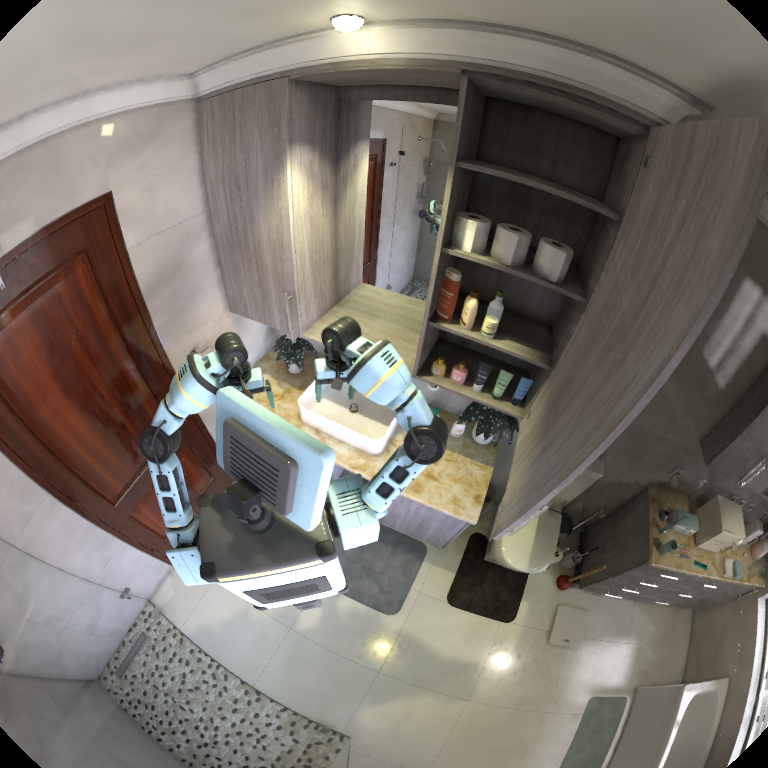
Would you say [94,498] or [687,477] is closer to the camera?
[94,498]

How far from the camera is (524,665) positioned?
1.286 meters

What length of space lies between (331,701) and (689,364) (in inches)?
101.35

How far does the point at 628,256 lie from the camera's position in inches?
19.15

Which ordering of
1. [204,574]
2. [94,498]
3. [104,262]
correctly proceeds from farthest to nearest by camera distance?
[94,498] > [104,262] > [204,574]

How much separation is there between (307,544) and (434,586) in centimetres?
152.6

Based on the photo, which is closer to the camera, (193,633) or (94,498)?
(94,498)

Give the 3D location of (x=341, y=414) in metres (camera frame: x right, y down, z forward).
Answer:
(-0.229, 0.164, 1.653)

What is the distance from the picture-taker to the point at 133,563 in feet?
3.984

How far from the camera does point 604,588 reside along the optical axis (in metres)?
1.423

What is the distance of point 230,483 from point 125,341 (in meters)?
1.432

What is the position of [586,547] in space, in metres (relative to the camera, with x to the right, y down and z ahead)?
(1.527, 1.233, 1.764)

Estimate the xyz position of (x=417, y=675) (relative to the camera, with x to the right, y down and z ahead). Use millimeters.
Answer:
(204, 1771, 1287)

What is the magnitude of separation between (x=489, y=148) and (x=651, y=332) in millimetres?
851

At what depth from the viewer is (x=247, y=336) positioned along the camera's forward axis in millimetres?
1742

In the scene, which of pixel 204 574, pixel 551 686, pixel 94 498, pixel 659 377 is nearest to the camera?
pixel 659 377

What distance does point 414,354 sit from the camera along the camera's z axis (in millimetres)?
1337

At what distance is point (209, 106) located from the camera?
28.41 inches

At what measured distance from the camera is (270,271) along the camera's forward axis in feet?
3.900

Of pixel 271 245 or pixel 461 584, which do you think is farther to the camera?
pixel 461 584

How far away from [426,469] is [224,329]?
130.7cm

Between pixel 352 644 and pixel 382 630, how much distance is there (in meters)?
0.209

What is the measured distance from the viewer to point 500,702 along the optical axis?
1.111 m
